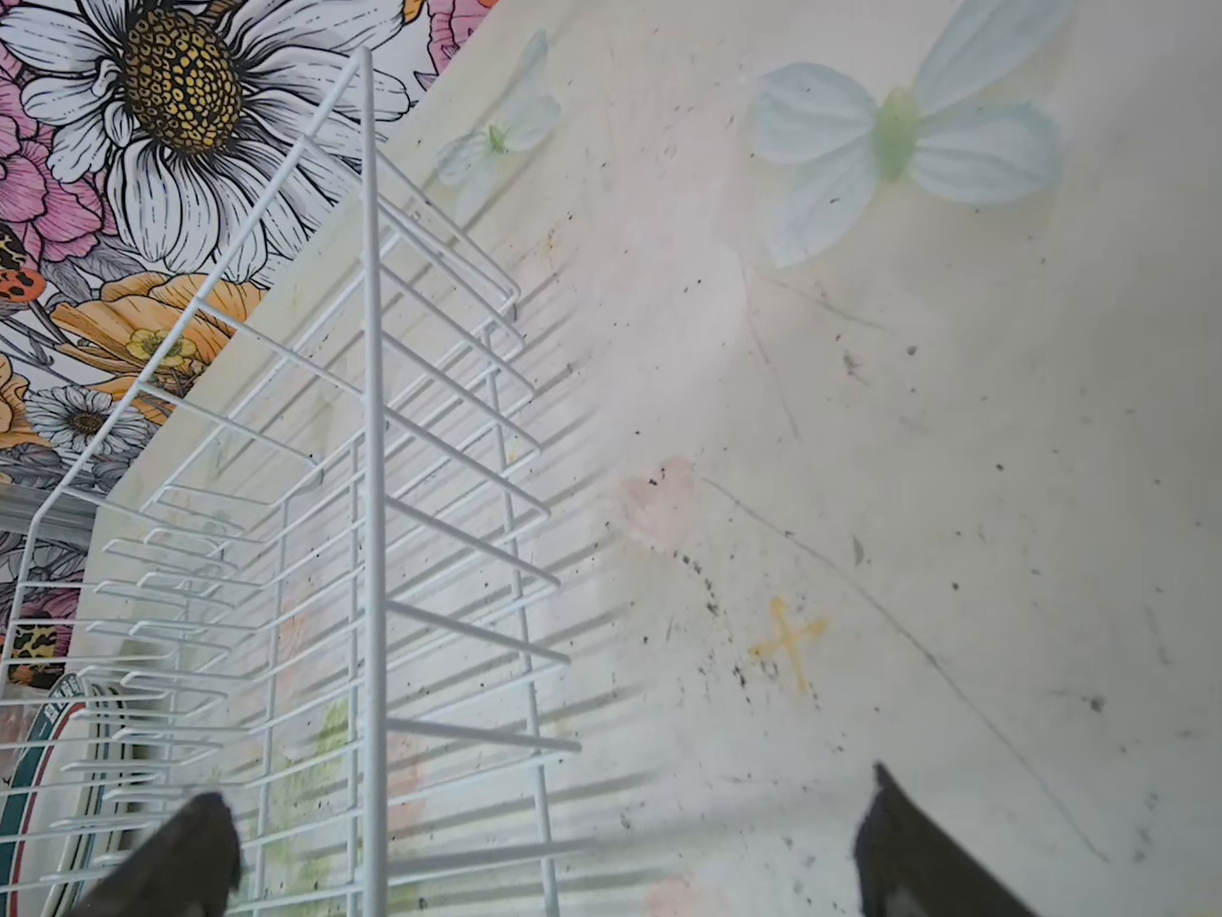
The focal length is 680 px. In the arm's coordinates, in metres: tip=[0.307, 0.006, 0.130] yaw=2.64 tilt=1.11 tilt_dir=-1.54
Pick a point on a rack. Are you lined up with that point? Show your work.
Rack: pixel (304, 662)
Going straight down, the gripper lands at: (874, 798)
Gap right in the image ≈ -0.313 m
Gap up in the image ≈ 0.060 m
Image right, in the arm's axes = (cos(yaw), sin(yaw)) = (cos(2.64), sin(2.64)) = (-0.877, 0.481)
Image up, in the arm's axes = (-sin(yaw), cos(yaw)) = (-0.481, -0.877)
Move = gap right × image right + gap up × image up = -0.313 × (-0.877, 0.481) + 0.060 × (-0.481, -0.877) = (0.246, -0.203) m
Target = tip + move = (0.307, 0.006) + (0.246, -0.203) = (0.553, -0.197) m
Length of the move = √(0.246² + (-0.203)²) = 0.319 m
Lined up (within 0.02 m)? 0.319 ≥ 0.02, so no
